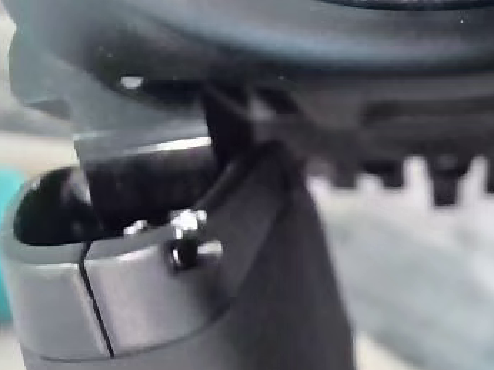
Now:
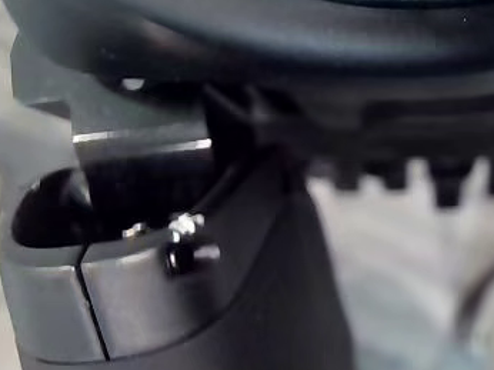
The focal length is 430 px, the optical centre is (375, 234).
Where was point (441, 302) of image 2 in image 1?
out of view
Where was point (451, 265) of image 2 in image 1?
out of view
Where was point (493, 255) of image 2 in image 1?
out of view
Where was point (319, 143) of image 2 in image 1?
on the gripper
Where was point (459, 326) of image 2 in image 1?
out of view
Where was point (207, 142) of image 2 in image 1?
on the gripper
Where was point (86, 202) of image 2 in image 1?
on the gripper
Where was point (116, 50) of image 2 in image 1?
on the gripper
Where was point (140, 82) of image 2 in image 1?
on the gripper
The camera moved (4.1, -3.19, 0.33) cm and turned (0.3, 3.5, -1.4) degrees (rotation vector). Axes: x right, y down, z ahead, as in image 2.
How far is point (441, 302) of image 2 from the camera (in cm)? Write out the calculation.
In image 1: out of view, so can't triangulate
Depth by eye ≈ 61.3 cm
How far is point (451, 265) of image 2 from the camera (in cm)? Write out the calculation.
In image 1: out of view, so can't triangulate
Depth by eye ≈ 60.9 cm
